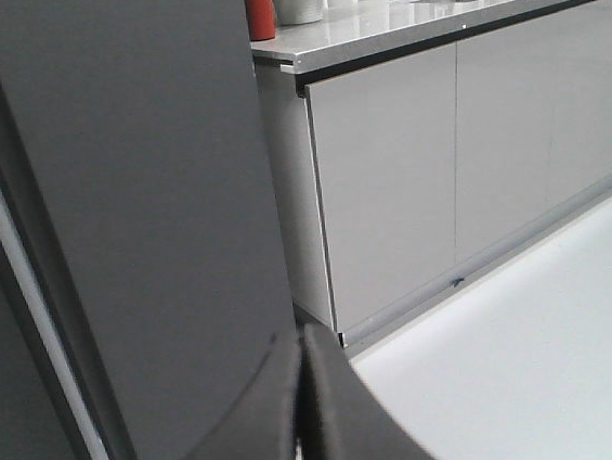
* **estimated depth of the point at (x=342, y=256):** 133.3cm
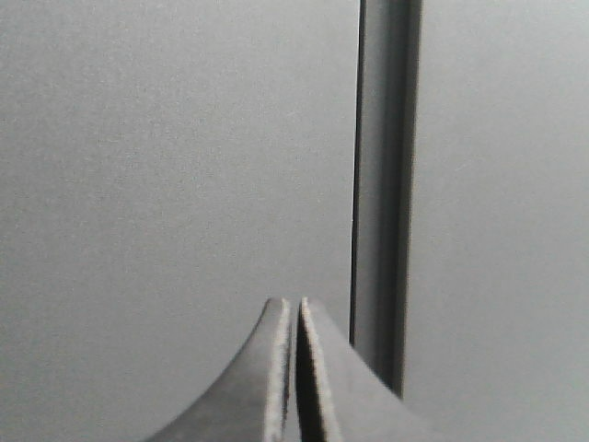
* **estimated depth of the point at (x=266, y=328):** 9.4cm
